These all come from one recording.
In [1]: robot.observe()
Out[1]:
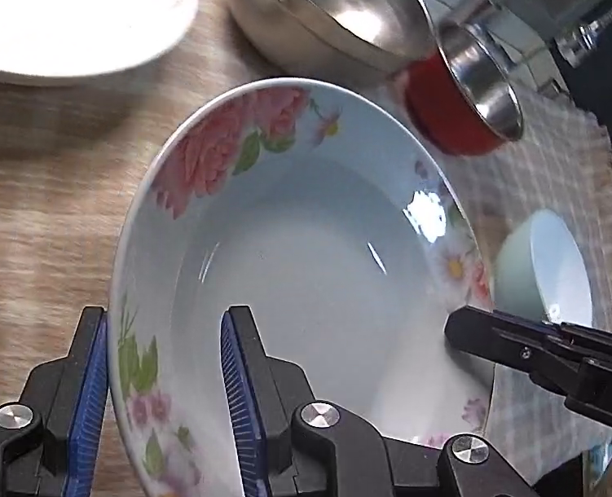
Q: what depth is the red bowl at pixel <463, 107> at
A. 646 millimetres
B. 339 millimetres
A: B
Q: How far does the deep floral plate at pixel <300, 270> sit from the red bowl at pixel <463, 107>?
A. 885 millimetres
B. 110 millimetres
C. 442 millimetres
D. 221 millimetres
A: D
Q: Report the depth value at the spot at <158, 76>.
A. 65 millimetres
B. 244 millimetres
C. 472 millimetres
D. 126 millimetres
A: B
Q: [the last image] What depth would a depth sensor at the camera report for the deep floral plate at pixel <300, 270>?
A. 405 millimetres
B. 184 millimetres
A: B
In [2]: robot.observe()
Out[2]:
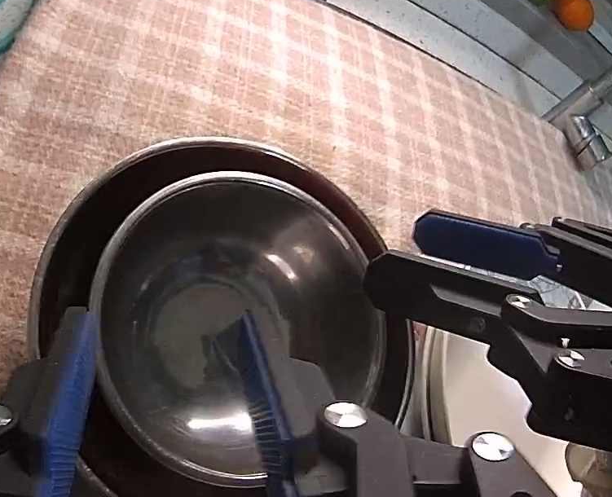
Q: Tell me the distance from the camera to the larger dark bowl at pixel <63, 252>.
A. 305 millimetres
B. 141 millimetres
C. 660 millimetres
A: B
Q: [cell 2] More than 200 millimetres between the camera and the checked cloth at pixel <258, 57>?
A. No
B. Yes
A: B
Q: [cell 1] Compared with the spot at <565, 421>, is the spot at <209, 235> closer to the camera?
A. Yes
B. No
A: A
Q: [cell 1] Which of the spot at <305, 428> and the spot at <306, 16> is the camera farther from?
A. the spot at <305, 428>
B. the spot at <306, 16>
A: B
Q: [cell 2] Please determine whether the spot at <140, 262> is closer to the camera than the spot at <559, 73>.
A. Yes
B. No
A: A
